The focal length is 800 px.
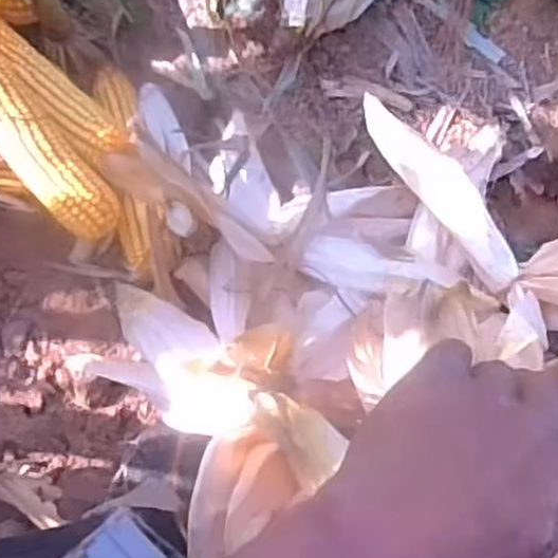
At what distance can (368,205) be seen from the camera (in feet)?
2.523

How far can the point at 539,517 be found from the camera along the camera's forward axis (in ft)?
0.895

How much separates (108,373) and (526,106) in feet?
1.627

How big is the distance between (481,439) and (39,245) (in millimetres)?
621

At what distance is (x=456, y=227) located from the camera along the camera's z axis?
71.3 centimetres

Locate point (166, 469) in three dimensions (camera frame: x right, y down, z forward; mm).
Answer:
(-102, 178, 738)

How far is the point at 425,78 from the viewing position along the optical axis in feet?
2.736

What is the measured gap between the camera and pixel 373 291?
2.305 ft

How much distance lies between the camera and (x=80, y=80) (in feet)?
2.835

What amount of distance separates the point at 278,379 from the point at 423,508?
0.396 meters

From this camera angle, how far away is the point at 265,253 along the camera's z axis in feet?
2.424

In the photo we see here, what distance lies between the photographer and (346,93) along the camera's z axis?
831 millimetres

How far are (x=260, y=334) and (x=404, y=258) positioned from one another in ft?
0.503

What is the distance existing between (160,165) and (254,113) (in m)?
0.230

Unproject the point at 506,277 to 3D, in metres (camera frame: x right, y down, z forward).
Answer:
(0.208, -0.001, 0.713)

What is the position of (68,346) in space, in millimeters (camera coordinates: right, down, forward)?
(-205, 68, 797)

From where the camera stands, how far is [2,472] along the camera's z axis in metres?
0.730

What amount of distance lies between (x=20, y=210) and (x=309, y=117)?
0.983 ft
